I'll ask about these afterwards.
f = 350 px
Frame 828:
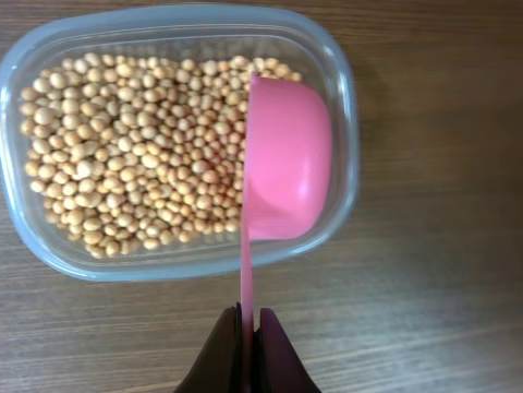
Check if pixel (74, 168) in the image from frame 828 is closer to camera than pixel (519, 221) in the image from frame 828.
Yes.
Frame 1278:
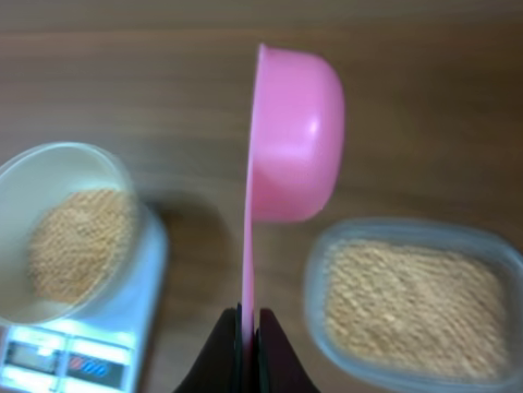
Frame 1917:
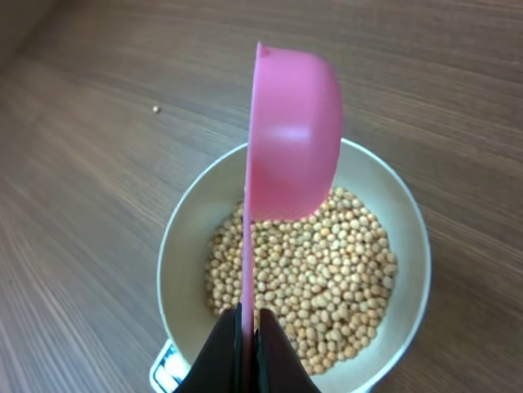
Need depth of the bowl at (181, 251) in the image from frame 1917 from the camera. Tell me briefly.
It's roughly 255mm from the lens.
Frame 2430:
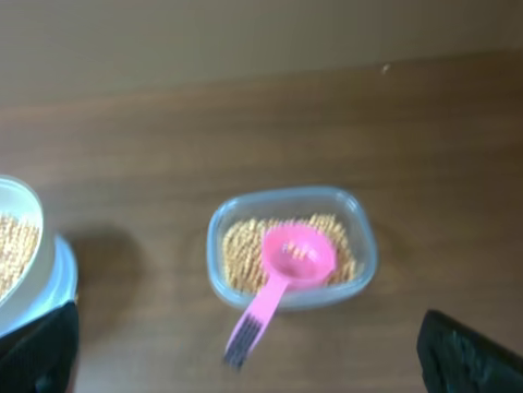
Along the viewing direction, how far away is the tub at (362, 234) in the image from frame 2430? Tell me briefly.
Looks like 354mm.
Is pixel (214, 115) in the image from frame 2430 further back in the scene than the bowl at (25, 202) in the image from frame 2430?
Yes.
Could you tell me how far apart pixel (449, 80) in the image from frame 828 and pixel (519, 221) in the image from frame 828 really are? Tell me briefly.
Around 125mm.
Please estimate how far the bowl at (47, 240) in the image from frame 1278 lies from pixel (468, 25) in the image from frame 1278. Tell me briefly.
541mm or so.
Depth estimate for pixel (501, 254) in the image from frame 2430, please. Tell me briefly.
Its depth is about 411mm.
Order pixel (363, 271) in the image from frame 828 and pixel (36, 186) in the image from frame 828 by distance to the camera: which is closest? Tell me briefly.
Pixel (36, 186) in the image from frame 828 is nearer.
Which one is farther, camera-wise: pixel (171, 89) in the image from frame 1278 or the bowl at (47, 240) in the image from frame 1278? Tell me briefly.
Pixel (171, 89) in the image from frame 1278 is further away.
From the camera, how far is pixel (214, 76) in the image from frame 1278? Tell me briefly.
That's 466mm.
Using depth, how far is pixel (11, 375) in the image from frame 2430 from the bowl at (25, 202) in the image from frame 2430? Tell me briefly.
That's roughly 373mm.
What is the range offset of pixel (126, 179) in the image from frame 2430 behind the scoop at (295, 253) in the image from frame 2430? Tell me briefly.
Just about 112mm.
